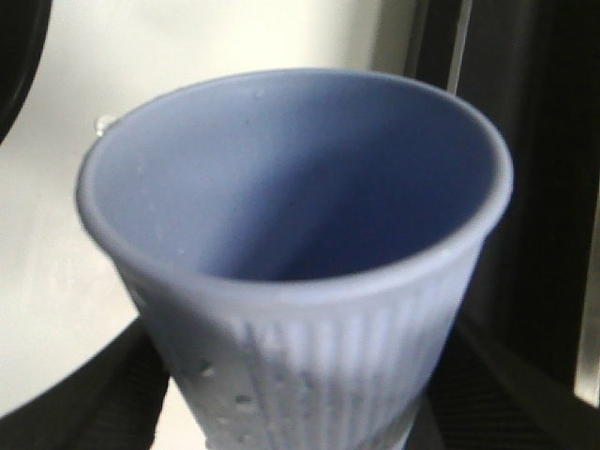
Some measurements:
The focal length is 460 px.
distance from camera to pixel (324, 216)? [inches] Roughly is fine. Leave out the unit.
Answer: 6
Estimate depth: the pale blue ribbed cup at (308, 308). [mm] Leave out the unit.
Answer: 64
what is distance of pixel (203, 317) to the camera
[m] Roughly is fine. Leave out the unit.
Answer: 0.07
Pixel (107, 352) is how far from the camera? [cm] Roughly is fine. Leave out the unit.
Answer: 9
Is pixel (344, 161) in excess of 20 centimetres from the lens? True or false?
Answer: false
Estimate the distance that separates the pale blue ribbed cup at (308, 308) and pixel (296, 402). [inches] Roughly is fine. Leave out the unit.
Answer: 1
